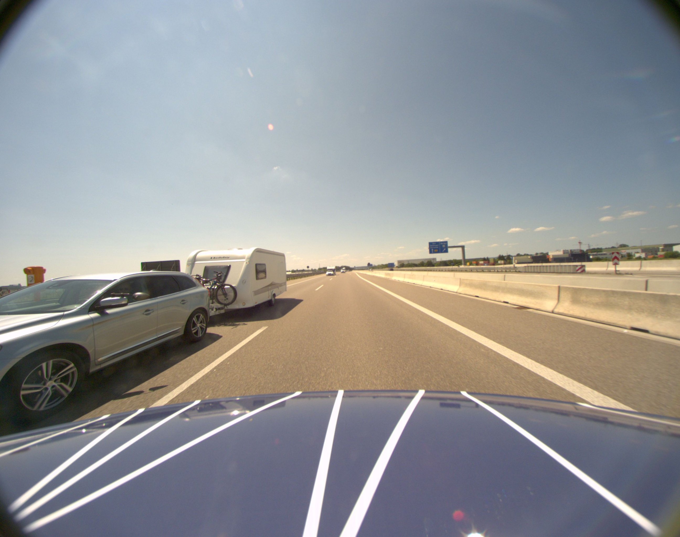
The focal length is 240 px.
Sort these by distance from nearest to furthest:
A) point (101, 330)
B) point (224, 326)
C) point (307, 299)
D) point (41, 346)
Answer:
point (41, 346)
point (101, 330)
point (224, 326)
point (307, 299)

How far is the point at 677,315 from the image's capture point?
4434 mm

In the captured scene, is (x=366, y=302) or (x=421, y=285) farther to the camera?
(x=421, y=285)

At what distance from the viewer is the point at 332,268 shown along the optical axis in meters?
69.2

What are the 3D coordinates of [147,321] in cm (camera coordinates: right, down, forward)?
(-333, 86, 410)

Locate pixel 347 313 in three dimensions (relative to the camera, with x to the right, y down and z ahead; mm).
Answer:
(223, 1582, 9017)

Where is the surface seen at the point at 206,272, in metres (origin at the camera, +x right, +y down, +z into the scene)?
(-4.67, 0.03, 8.25)

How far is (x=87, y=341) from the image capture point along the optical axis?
311 cm

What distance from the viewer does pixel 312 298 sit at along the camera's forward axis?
13.7m

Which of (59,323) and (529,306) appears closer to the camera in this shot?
(59,323)

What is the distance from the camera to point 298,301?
12.6m

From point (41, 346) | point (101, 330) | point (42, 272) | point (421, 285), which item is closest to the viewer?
point (41, 346)

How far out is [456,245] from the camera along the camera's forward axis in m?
78.6

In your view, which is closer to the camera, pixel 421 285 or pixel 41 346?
pixel 41 346

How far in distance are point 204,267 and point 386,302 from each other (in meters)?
7.62

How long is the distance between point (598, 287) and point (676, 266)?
2941cm

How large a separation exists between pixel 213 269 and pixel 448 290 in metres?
12.3

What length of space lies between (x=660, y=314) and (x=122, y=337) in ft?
31.4

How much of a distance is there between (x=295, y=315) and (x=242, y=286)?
2.16 m

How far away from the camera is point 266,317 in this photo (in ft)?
28.4

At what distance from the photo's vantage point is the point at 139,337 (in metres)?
3.91

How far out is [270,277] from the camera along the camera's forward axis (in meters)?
10.3

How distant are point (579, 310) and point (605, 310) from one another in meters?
0.65
